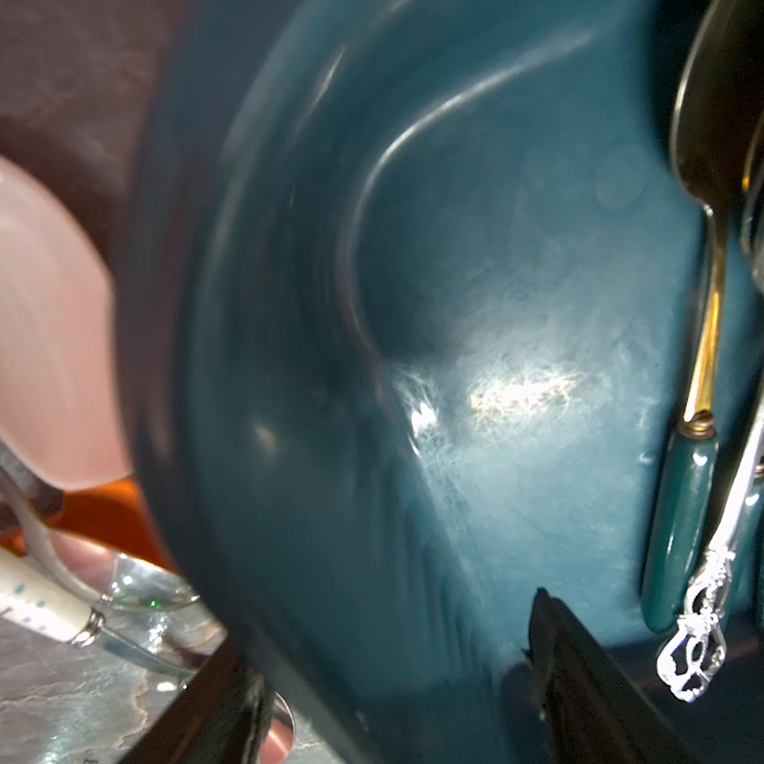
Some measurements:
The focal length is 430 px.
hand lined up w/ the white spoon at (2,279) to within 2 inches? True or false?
False

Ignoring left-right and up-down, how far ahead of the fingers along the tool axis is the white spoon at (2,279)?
15 millimetres

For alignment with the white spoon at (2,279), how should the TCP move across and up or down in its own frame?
73 millimetres to the left, then 68 millimetres up

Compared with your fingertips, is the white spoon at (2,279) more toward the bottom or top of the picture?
Top

